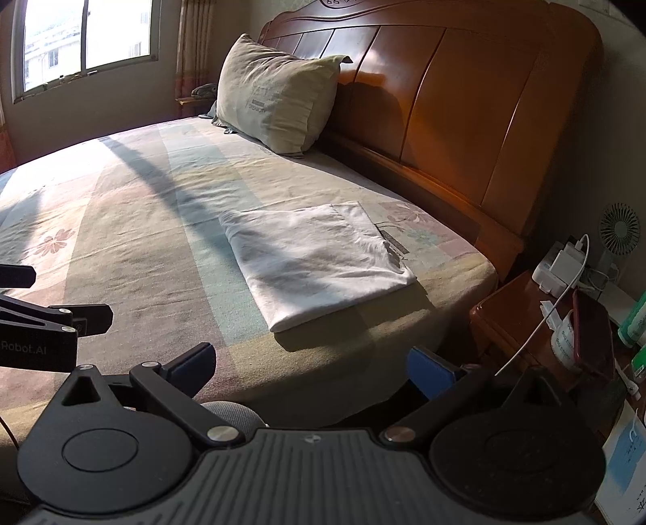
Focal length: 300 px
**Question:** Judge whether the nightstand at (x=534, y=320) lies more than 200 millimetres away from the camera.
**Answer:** yes

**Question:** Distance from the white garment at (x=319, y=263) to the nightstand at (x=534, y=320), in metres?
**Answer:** As the crow flies, the nightstand at (x=534, y=320) to the white garment at (x=319, y=263) is 0.35 metres.

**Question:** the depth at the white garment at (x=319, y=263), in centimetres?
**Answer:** Looking through the camera, the white garment at (x=319, y=263) is about 45 centimetres away.

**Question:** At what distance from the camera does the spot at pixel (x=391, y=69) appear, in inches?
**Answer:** The z-distance from the camera to the spot at pixel (x=391, y=69) is 26 inches.

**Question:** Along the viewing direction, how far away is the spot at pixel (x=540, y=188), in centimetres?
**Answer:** In this image, the depth of the spot at pixel (x=540, y=188) is roughly 41 centimetres.

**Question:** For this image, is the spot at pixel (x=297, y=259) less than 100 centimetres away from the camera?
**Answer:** yes

